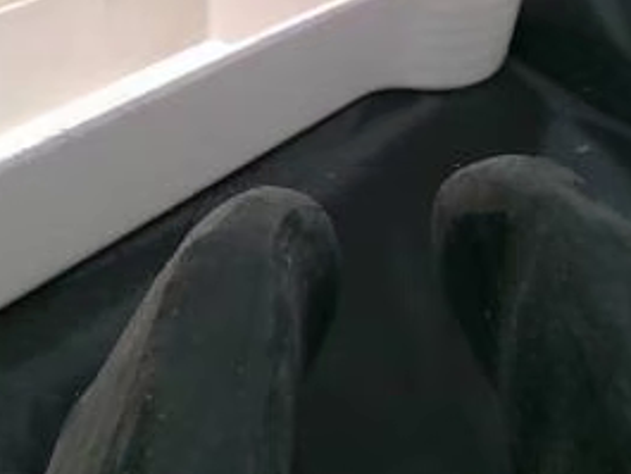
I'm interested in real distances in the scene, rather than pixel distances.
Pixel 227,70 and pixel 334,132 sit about 5.0 cm from each other.
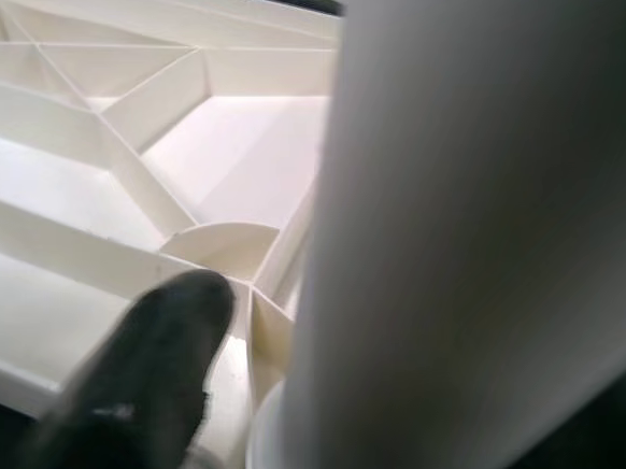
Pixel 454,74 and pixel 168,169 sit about 20.9 cm from each other.
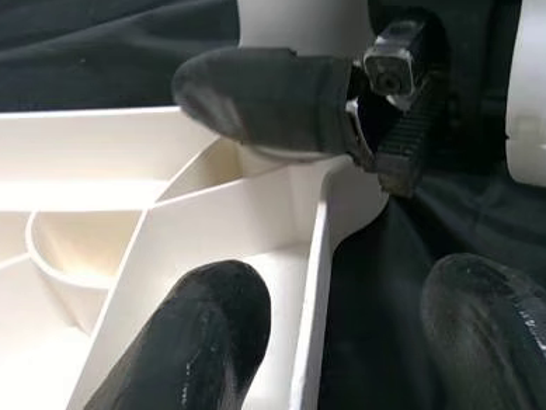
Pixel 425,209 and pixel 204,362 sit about 16.5 cm from each other.
